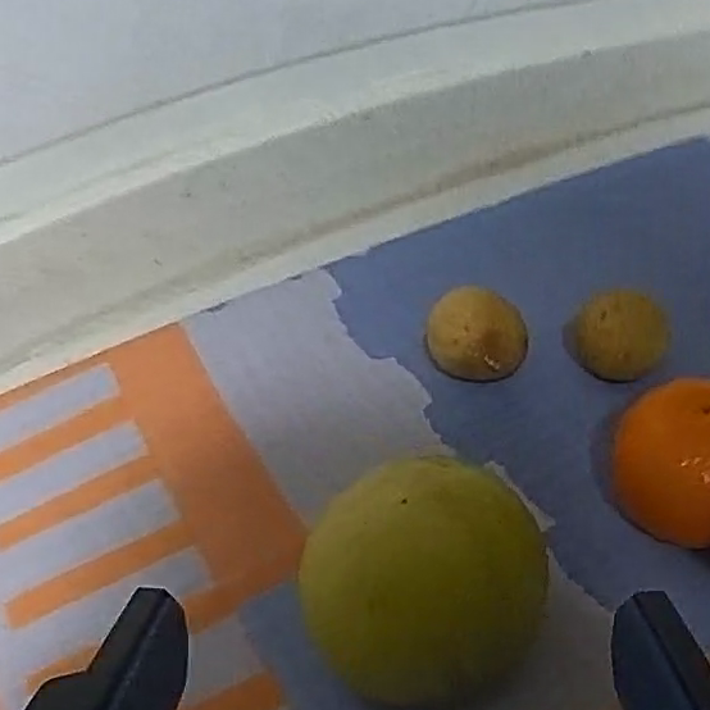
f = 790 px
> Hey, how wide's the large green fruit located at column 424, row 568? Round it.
2 in
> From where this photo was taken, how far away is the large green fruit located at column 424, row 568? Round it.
5 in
